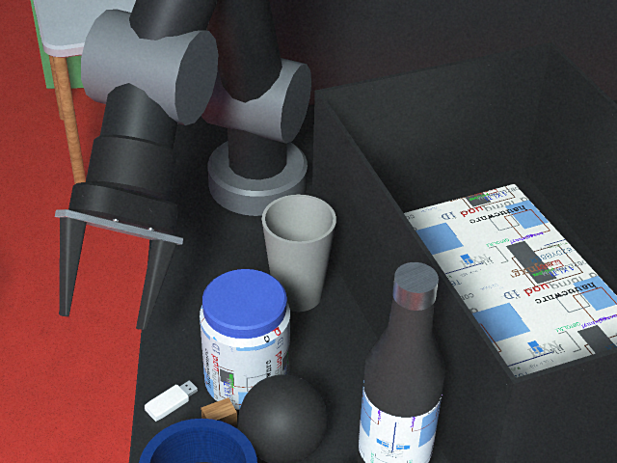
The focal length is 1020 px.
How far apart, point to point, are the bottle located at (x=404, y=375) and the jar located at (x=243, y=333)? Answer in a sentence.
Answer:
I get 6.2in.
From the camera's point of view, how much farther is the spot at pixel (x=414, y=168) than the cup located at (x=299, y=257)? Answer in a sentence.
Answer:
It's 6.0in deeper.
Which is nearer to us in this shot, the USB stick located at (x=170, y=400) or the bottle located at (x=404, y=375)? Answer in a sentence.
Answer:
The bottle is closer.
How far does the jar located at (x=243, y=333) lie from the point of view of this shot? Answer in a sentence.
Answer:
The camera is 32.8in from the jar located at (x=243, y=333).
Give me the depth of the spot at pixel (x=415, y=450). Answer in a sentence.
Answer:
I'd estimate 31.0in.
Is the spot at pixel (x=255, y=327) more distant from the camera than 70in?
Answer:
no
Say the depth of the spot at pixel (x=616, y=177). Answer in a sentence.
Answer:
It's about 38.8in away.
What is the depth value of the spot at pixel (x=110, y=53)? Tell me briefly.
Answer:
33.5in.
